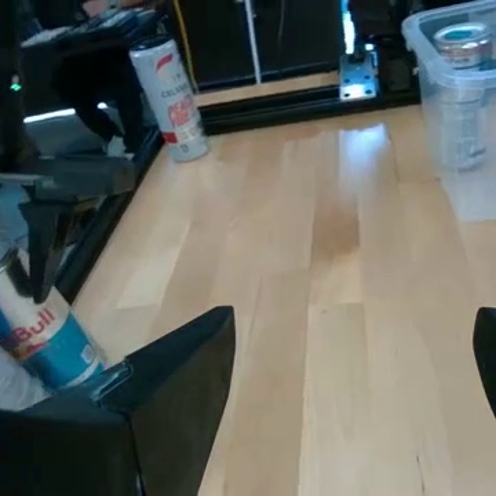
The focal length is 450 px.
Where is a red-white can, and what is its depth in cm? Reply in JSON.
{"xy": [157, 64], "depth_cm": 54.5}
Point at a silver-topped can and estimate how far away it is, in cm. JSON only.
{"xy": [460, 40], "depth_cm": 41.1}
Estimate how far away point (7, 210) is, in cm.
246.1
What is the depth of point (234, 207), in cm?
51.6
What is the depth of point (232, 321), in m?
0.106
